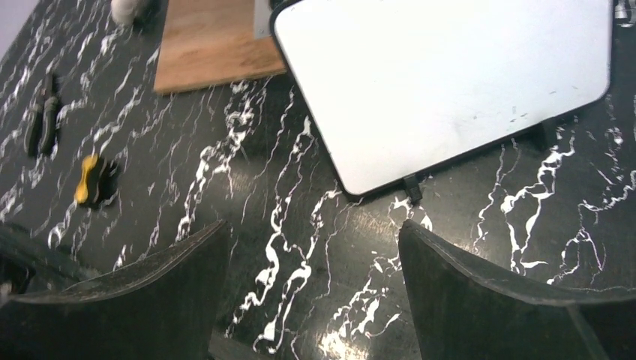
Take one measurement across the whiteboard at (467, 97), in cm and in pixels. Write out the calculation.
Real span ≈ 30.7 cm
Opposite edges: (304, 97), (598, 97)
Apparent span = 598 − 304 = 294 px
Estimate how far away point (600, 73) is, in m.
0.32
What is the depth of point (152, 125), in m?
0.51
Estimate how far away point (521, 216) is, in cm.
34.2
